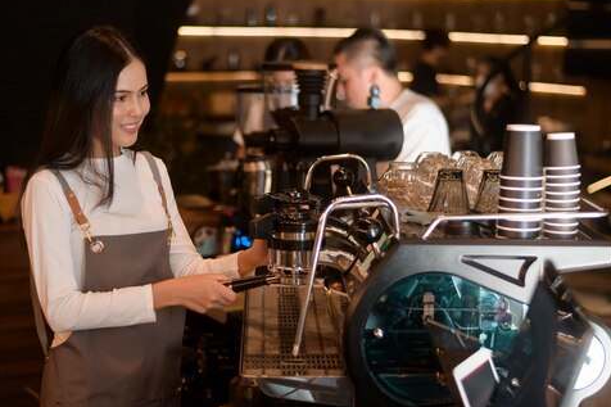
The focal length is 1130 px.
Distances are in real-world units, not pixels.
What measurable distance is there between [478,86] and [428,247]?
24.2 ft

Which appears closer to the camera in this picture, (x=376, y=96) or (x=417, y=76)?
(x=376, y=96)

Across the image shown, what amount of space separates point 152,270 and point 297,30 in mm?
7335

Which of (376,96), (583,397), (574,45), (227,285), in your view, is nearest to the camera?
(583,397)

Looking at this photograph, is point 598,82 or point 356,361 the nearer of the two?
point 356,361

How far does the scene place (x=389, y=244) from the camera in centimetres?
214

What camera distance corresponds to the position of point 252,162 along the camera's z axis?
13.6 ft

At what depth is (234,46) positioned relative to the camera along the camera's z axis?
9.62 m

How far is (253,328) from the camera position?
8.62 ft

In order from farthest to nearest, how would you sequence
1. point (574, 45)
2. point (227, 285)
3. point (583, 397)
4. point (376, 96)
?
point (574, 45) > point (376, 96) > point (227, 285) > point (583, 397)

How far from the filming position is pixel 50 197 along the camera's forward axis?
2.64 meters

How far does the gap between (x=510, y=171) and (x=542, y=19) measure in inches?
302

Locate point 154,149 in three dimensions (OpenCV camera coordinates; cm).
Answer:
(-93, -33, 700)

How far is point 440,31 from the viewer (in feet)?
31.2

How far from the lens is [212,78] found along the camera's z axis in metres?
9.48

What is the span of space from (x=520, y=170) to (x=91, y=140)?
42.1 inches

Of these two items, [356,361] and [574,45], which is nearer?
[356,361]

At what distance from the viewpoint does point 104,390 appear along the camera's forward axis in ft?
8.91

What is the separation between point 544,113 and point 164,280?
7.31 m

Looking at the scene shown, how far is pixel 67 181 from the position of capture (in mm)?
2686

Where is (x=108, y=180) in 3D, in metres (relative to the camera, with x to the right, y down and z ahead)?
(-0.48, -0.06, 2.74)

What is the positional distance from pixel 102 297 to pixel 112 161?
1.14 ft

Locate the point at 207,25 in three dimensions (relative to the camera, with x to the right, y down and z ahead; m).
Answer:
(-0.82, -1.49, 9.46)
